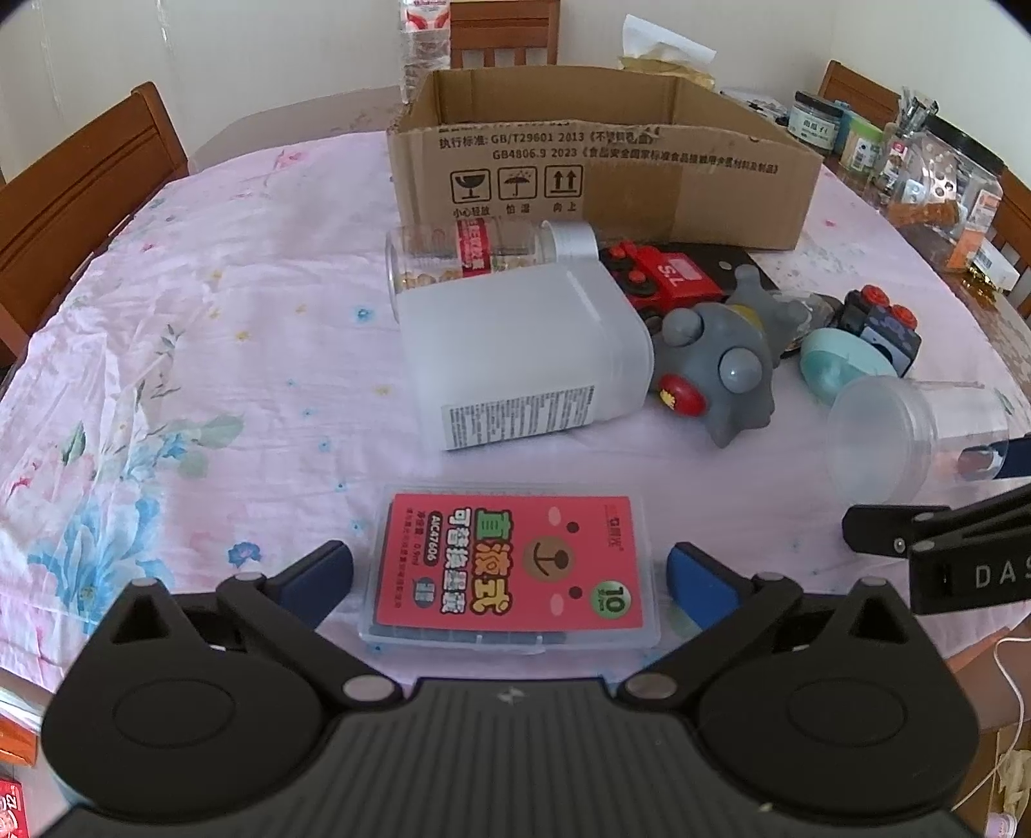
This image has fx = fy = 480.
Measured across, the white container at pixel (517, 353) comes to 3.2 in.
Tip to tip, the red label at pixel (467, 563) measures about 3.0 in.
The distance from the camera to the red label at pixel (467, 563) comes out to 5.5 in.
